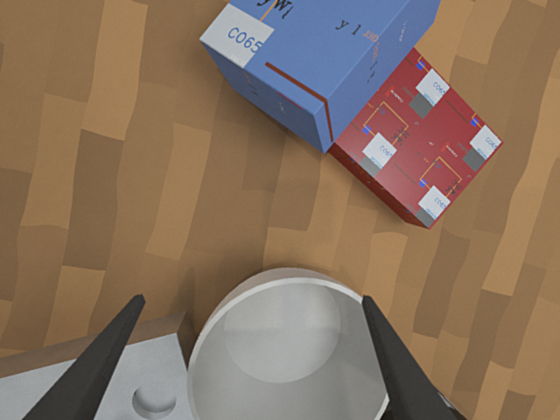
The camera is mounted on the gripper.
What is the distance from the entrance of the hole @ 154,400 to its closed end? About 0.2 inches.
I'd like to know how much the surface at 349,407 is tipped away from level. About 80°.
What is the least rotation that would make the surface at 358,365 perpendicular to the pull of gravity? About 75°.
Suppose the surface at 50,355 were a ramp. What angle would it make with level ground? About 90°.
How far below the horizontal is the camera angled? About 81°.
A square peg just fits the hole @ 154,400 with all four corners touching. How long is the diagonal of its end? About 1.0 inches.
